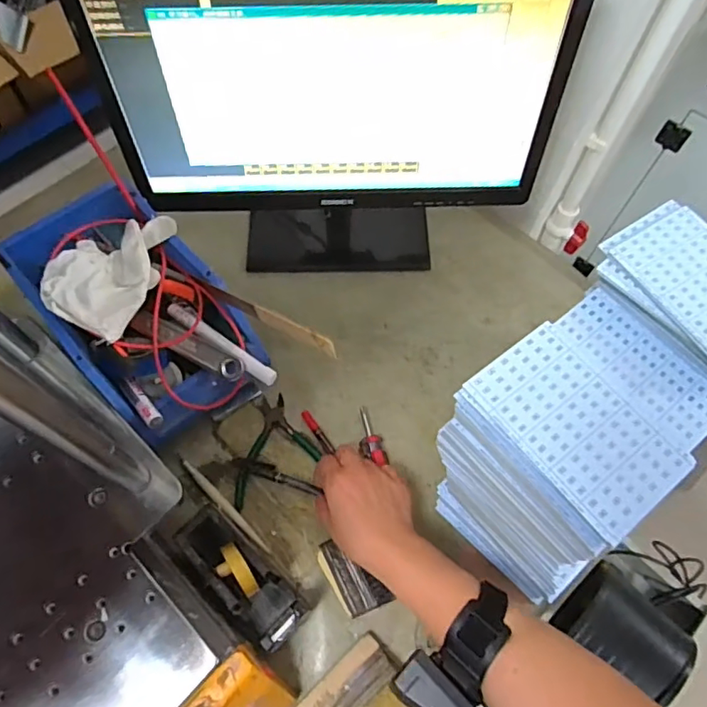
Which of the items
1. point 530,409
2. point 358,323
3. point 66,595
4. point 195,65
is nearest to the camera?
point 530,409

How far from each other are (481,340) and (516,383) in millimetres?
283

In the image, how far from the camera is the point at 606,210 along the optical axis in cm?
121.4

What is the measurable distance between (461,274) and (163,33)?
41.3cm

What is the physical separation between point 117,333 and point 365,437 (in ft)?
0.882

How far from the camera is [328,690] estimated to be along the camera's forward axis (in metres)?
0.483

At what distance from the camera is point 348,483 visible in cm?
48.3

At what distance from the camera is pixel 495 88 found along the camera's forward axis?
0.525 meters

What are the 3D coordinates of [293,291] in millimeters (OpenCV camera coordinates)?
(-73, -75, 659)

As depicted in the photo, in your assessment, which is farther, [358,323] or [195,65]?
[358,323]

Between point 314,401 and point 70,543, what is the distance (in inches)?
10.58

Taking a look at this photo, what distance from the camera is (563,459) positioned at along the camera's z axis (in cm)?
34.7

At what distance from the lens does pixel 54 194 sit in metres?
0.704

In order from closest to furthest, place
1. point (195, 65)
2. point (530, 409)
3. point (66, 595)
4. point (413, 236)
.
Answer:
point (530, 409)
point (66, 595)
point (195, 65)
point (413, 236)

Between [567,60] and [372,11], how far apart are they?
0.609 ft

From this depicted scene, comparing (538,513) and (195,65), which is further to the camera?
(195,65)

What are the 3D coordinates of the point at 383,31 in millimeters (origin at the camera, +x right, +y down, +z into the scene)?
(27, -286, 483)

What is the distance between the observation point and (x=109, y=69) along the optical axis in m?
0.499

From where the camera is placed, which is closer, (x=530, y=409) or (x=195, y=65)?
(x=530, y=409)

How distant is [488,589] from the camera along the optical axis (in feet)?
1.378

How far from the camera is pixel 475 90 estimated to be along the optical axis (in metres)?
0.528

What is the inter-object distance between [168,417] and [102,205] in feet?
0.818

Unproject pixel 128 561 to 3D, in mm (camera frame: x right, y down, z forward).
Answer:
(-187, 173, 451)
